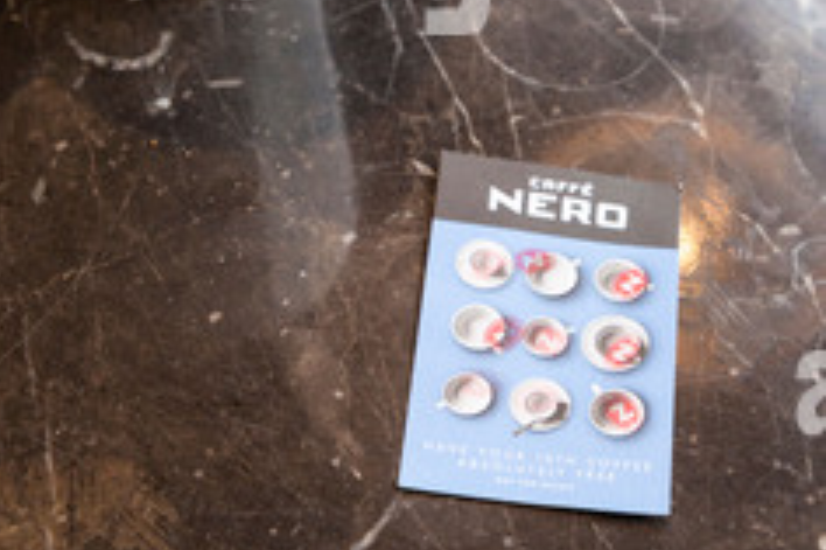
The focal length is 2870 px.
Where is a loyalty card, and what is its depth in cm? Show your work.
Pixel: (547, 338)
Edges: (544, 506), (551, 166)
Size in the image = sqrt((551 - 544)^2 + (506 - 166)^2) = 340 px
Actual size ≈ 7.0 cm
Distance from the camera = focal length * actual size / size in the image = 2870 * 7.0 / 340 = 59.1 cm
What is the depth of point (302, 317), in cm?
59.3
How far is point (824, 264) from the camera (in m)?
0.60
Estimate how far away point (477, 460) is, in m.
0.57
